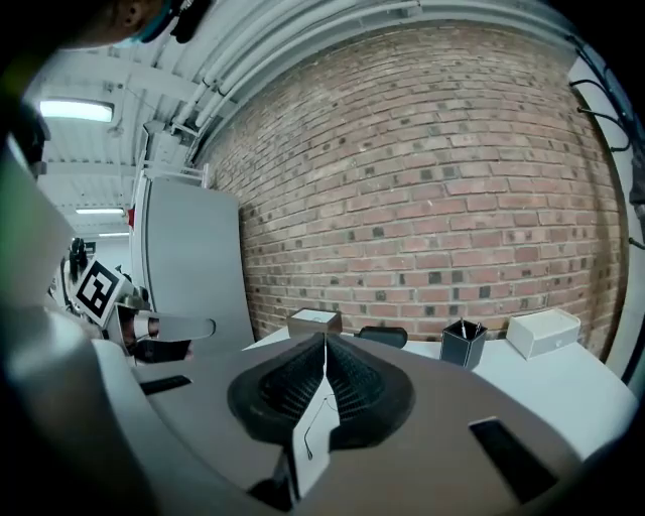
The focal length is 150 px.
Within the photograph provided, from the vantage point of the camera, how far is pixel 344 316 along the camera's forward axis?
619 mm

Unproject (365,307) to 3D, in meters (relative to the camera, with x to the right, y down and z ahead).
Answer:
(0.154, 0.192, 0.572)

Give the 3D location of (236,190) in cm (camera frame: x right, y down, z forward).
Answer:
(-64.1, -48.8, 94.4)

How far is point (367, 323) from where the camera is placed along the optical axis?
22.53 inches

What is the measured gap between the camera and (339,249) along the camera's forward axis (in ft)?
1.991

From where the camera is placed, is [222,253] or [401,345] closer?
[401,345]

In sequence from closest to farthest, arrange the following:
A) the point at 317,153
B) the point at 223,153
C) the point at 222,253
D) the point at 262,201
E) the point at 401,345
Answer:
the point at 401,345 → the point at 317,153 → the point at 222,253 → the point at 262,201 → the point at 223,153

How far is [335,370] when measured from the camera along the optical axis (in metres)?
0.094

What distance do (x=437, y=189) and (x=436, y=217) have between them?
0.308ft

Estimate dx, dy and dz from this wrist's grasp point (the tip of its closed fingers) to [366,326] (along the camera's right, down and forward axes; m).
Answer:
(0.170, 0.217, 0.468)

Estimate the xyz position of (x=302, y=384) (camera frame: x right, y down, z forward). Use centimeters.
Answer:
(-1.5, 7.9, 7.9)

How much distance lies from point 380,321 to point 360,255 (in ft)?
0.887

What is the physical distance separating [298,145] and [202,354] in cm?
115.1

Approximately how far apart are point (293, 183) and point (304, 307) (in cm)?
60.8

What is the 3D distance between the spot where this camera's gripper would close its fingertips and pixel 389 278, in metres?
0.478

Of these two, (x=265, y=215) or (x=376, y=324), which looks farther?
(x=265, y=215)

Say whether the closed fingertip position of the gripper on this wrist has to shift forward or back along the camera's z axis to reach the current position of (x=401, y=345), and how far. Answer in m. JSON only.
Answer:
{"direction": "forward", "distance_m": 0.310}

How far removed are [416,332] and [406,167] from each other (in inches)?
23.42

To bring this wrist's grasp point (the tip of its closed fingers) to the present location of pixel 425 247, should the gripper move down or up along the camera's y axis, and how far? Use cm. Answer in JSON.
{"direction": "up", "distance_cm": 9.2}

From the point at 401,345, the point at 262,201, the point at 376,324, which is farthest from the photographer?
the point at 262,201

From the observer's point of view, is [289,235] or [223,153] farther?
[223,153]

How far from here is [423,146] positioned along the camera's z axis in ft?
1.357

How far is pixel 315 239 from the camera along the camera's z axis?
65.5 cm

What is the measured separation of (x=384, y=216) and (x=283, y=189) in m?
0.517

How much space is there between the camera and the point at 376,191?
1.700 feet

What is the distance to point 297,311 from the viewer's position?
688 millimetres

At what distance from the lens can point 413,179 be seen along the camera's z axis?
44.9cm
